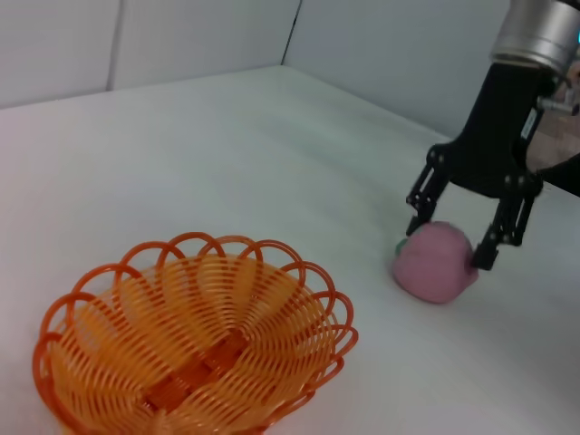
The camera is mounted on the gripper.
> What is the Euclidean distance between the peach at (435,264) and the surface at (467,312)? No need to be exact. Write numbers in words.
forty-nine millimetres
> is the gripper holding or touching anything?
Yes, it has a round pink object between its fingers.
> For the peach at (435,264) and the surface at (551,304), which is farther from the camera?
the surface at (551,304)
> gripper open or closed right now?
Partly open, fingers apart
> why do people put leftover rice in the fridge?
The cold slows bacteria growth, so it stays safe to eat longer.
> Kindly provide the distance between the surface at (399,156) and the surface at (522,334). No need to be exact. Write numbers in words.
three hundred three millimetres
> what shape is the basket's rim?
It's rounded, with a scalloped edge made of small loops.
